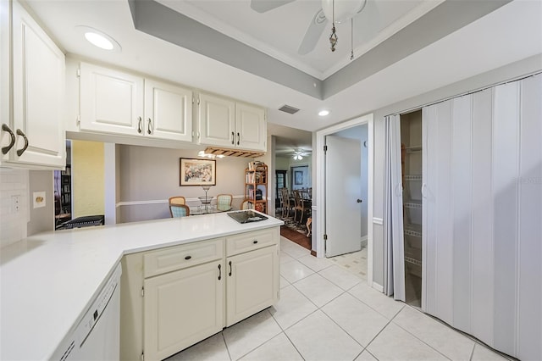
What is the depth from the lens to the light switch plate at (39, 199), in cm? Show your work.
Opposite edges: (38, 191), (38, 208)
Real size parallel to the image plane ≈ 11.9 cm
Size in the image = 208 - 191 = 17 px
Focal length ≈ 180 px
Distance from the camera = focal length * real size / size in the image = 180 * 11.9 / 17 = 126.0 cm
